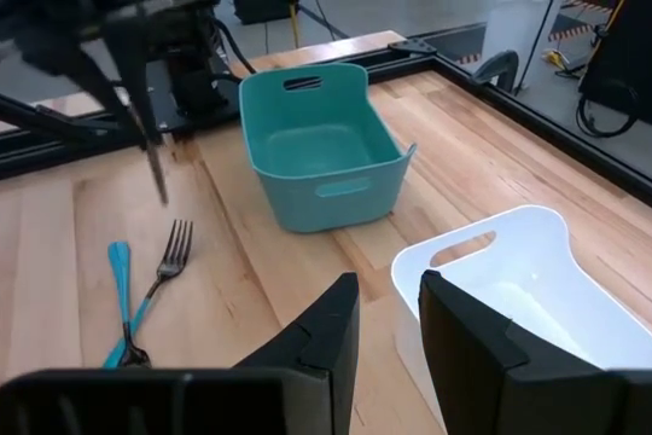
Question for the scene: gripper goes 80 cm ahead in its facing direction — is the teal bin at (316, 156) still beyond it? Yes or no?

No.

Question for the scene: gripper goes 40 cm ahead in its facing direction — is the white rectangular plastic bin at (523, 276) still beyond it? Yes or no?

No.

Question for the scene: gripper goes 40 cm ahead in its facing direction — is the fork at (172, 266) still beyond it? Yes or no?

No.

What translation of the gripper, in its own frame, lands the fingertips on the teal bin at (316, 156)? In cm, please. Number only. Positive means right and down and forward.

[-5.6, 3.8, 36.2]

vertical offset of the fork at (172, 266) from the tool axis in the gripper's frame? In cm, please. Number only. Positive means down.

10.4

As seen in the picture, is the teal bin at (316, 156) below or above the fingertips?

Above.

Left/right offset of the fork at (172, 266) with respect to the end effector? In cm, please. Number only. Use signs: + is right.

-17.1

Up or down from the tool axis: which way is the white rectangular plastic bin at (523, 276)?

down

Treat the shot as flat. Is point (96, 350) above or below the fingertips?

Below.

